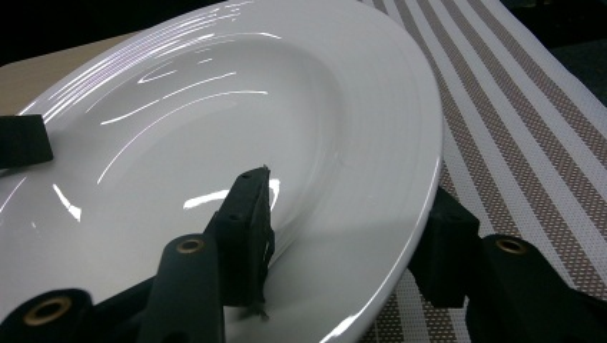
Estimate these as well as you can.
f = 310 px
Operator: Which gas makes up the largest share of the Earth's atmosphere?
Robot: Nitrogen makes up the largest share of the Earth's atmosphere.
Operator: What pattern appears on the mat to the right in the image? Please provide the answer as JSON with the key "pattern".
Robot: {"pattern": "stripes"}
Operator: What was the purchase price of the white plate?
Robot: The price of the plate cannot be determined from the photo.
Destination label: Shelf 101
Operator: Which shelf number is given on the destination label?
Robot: Shelf 101
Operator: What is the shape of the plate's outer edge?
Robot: Round, with a curved rim
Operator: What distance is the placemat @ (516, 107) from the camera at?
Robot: around 22 cm
